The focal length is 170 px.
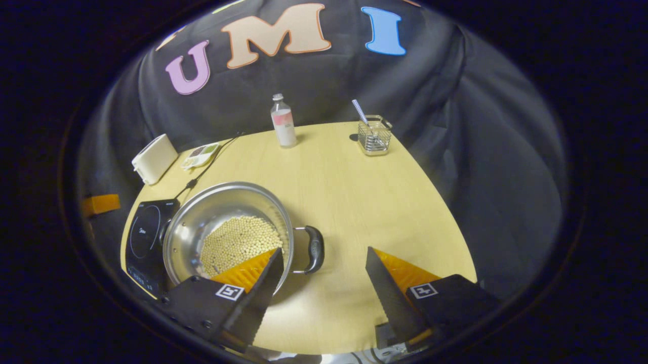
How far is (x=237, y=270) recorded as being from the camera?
9.3cm

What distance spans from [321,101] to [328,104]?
3.3 centimetres

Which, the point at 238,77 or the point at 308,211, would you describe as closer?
the point at 308,211

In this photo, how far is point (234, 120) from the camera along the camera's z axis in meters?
0.569

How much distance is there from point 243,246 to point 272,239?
2.51 inches

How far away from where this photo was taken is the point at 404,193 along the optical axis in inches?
13.24

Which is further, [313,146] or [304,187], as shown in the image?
[313,146]

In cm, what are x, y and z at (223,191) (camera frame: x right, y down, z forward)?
(-19.7, 1.3, 27.1)

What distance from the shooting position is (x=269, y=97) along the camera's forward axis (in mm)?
510

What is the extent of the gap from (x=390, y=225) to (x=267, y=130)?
63.0cm

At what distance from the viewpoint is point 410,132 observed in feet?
2.185

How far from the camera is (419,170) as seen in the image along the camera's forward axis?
1.271ft

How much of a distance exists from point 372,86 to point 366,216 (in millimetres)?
541

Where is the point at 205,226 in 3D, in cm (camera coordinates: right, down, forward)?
(-25.4, 9.8, 26.8)

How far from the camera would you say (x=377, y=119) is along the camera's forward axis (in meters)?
0.447

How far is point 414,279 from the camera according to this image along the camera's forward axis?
0.078 metres

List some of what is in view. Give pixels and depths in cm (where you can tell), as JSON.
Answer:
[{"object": "straw", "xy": [360, 111], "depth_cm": 42.3}, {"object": "small bottle", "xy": [282, 121], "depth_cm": 43.2}, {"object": "black induction cooktop", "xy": [144, 237]}, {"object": "steel pot", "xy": [223, 217], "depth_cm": 29.0}]

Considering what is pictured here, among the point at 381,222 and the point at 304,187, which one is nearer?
the point at 381,222
